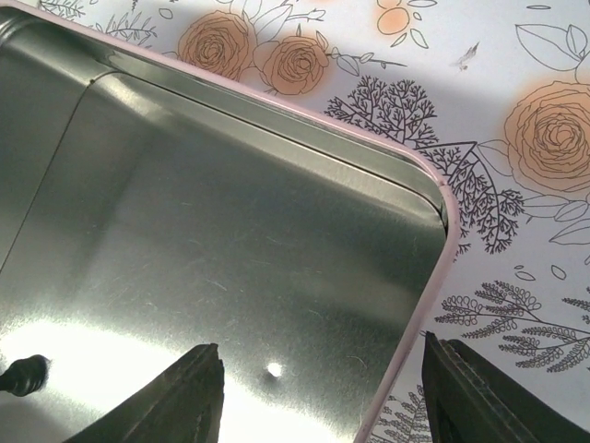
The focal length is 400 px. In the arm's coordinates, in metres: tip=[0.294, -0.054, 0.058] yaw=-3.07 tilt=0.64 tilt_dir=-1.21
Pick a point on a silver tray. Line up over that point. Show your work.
Silver tray: at (167, 216)
Spot straight below the gripper: (361, 341)
Gap right in the picture ≈ -0.084 m
Gap up in the picture ≈ 0.050 m
Picture right, in the arm's axes = (cos(yaw), sin(yaw)) = (cos(-3.07), sin(-3.07)) = (-0.997, -0.072)
Picture up, in the arm's axes = (-sin(yaw), cos(yaw)) = (0.072, -0.997)
Move = gap right * picture right + gap up * picture up = -0.084 * (-0.997, -0.072) + 0.050 * (0.072, -0.997) = (0.087, -0.044) m
Goal = tip + move = (0.294, -0.054) + (0.087, -0.044) = (0.381, -0.098) m
Distance to move = sqrt(0.087^2 + (-0.044)^2) = 0.097 m
Lined up already (within 0.02 m)? 0.097 >= 0.02, so no
